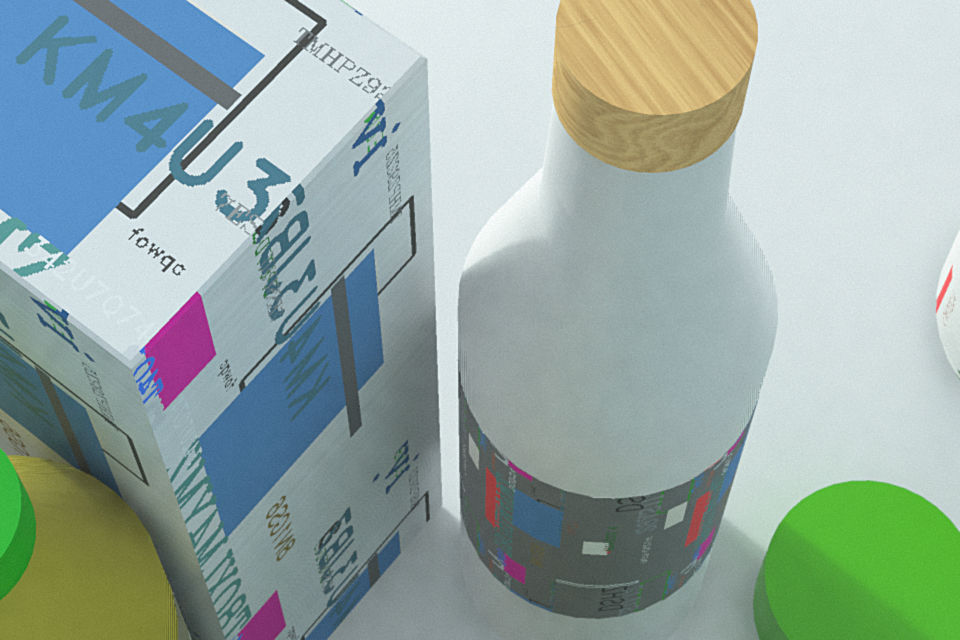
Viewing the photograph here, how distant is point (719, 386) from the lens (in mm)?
383

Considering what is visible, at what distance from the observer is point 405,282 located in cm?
40.2

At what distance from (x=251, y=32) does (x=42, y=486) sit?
0.09m

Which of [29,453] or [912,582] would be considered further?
[912,582]

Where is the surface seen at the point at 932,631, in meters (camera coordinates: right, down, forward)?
(0.104, 0.072, 0.491)

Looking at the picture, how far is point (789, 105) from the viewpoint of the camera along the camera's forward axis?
57.9 cm

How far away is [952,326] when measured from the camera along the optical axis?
53.1 centimetres

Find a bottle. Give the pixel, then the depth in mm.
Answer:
(614, 333), 365 mm

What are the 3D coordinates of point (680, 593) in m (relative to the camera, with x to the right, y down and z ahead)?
(0.045, 0.062, 0.483)

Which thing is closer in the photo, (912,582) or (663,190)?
(663,190)

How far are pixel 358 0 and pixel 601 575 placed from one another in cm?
21.2

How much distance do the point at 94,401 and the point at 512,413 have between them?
7.8 cm

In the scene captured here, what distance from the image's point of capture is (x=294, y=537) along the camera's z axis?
441 millimetres

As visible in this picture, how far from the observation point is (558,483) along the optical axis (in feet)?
1.33

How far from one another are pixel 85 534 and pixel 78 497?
11 mm

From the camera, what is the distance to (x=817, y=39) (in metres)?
0.59

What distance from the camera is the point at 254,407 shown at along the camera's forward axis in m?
0.38

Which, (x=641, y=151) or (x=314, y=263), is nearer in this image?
(x=641, y=151)
